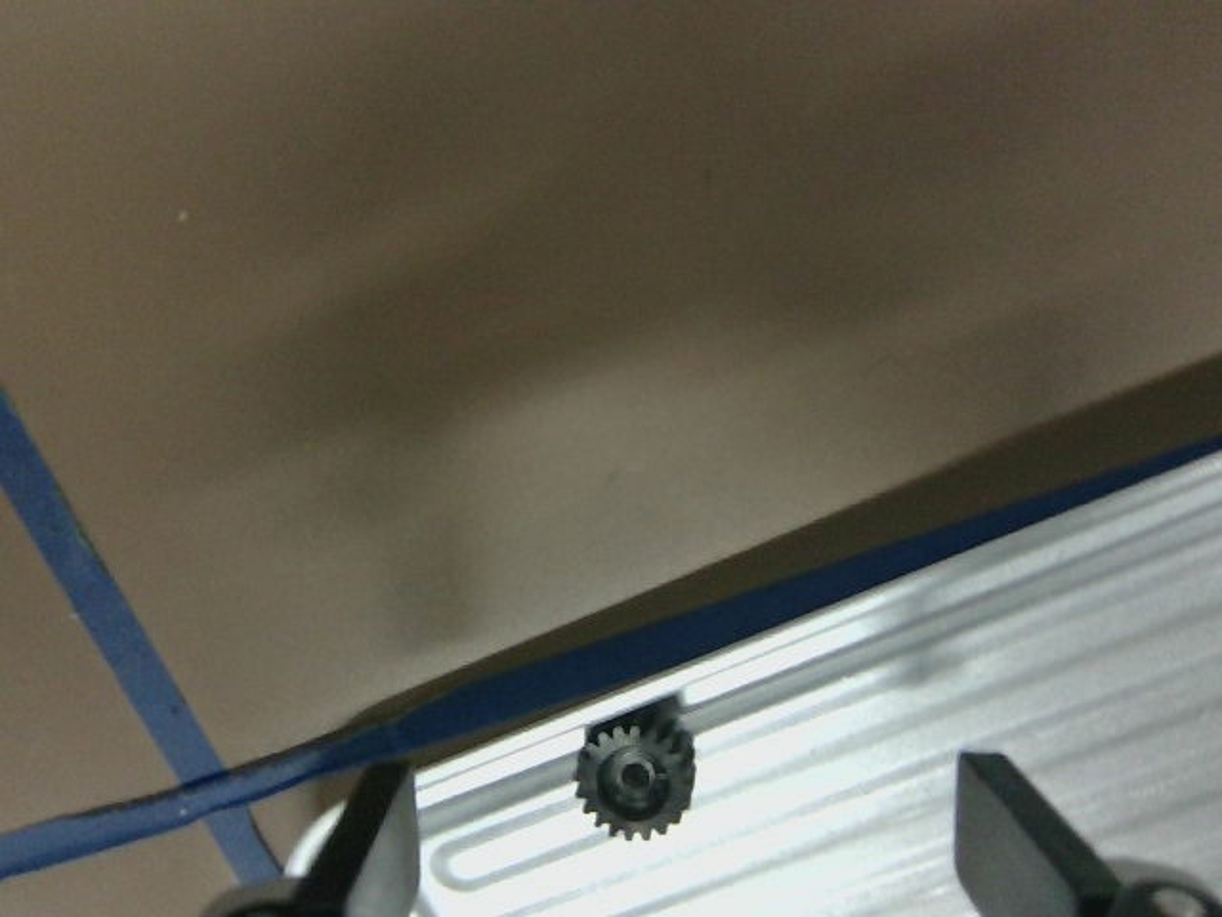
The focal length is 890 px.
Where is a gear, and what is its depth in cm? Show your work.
Location: (634, 774)
Edges: (577, 782), (692, 782)
Size in the image = 692 - 577 = 115 px
Real size ≈ 2.1 cm
Distance from the camera = focal length × real size / size in the image = 890 × 2.1 / 115 = 16.3 cm
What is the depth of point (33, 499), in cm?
16.2
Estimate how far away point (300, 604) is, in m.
0.168
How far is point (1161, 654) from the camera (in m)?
0.164
